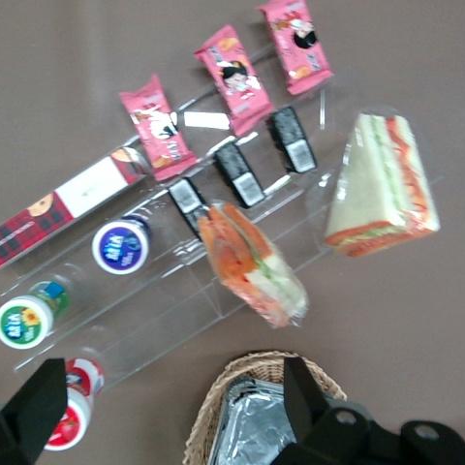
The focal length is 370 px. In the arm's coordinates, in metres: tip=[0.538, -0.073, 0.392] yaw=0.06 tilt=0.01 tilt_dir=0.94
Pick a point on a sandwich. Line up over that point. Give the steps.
Sandwich: at (380, 189)
Where the gripper would land: (194, 238)
Gap right in the image ≈ 0.162 m
Gap up in the image ≈ 0.067 m
Image right, in the arm's axes = (cos(yaw), sin(yaw)) = (cos(0.06), sin(0.06)) = (0.998, 0.060)
Image up, in the arm's axes = (-sin(yaw), cos(yaw)) = (-0.060, 0.998)
Move = gap right × image right + gap up × image up = 0.162 × (0.998, 0.060) + 0.067 × (-0.060, 0.998) = (0.158, 0.077) m
Goal = tip + move = (0.538, -0.073) + (0.158, 0.077) = (0.696, 0.004) m
Length of the move = √(0.158² + 0.077²) = 0.176 m
Lined up before the move (within 0.02 m)? 0.176 ≥ 0.02, so no
